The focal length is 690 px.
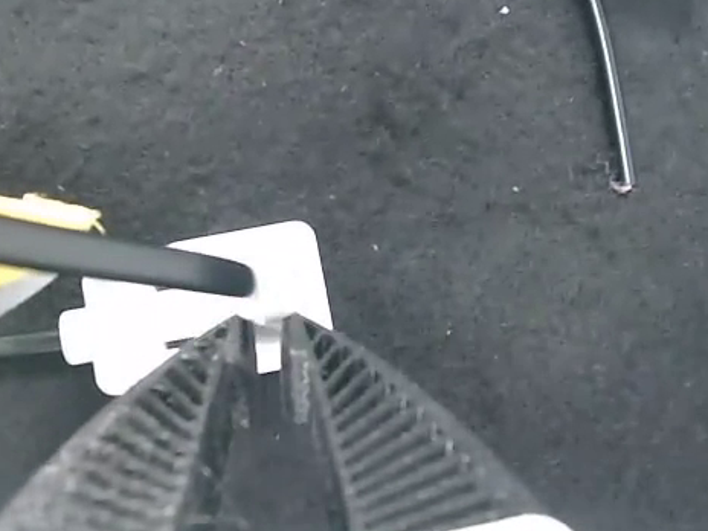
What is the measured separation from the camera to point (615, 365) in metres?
0.168

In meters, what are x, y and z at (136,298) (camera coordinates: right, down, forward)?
(-0.045, 0.007, 0.141)

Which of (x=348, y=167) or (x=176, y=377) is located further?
(x=348, y=167)

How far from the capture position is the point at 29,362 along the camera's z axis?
15.4 cm

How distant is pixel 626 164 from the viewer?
6.63 inches

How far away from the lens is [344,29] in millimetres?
166

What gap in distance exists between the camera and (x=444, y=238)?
0.543 feet

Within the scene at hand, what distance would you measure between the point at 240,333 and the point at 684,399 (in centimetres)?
11.3

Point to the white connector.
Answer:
(199, 298)

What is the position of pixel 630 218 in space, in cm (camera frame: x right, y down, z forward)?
(6.7, -1.1, 17.1)

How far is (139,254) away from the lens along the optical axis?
0.103 meters

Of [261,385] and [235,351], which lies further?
[261,385]

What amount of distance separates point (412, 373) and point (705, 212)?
8.1 cm

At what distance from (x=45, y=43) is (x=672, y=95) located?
0.496ft

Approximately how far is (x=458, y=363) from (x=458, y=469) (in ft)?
0.236

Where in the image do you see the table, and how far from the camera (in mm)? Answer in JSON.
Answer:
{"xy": [450, 119], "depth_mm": 167}

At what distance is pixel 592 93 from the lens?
0.563 feet

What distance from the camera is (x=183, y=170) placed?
16.0 cm
